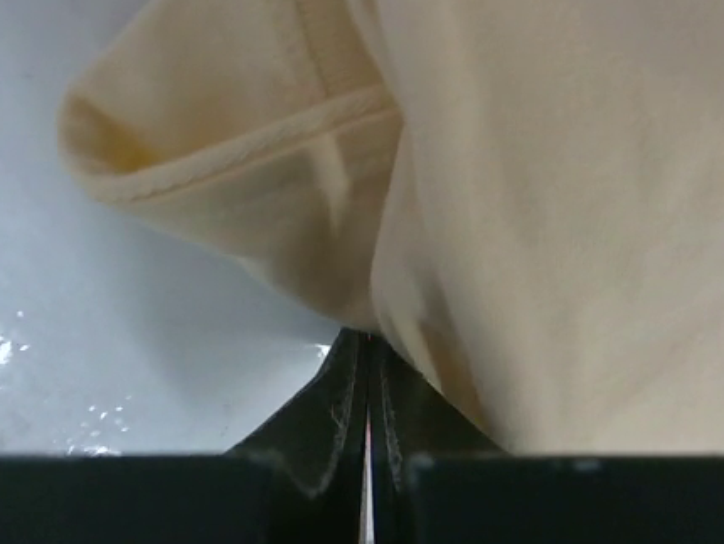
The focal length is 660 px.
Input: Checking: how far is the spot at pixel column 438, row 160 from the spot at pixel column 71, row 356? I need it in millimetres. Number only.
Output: 78
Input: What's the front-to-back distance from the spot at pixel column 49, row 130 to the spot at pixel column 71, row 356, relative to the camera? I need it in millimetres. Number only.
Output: 22
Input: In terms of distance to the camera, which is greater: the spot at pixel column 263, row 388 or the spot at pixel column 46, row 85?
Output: spot at pixel column 263, row 388
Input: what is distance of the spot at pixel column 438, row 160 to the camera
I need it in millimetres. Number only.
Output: 112
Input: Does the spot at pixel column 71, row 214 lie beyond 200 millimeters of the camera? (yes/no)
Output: No
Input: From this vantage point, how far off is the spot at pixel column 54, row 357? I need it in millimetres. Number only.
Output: 126
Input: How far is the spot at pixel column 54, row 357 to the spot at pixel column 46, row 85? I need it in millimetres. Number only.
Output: 52
